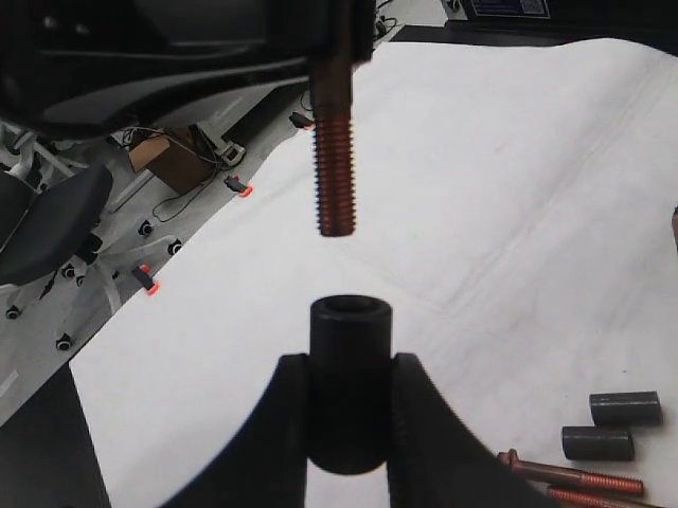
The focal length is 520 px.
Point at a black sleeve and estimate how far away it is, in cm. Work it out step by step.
Position in the image: (350, 331)
Edge pixels: (347, 474), (351, 295)
Apparent size = √((351 - 347)² + (474 - 295)²) = 179 px
Physical size ≈ 3.6 cm
Distance = focal length · physical size / apparent size = 520 · 3.6 / 179 = 10.5 cm
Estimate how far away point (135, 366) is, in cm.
54.9
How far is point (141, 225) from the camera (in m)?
2.285
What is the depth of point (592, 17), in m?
0.548
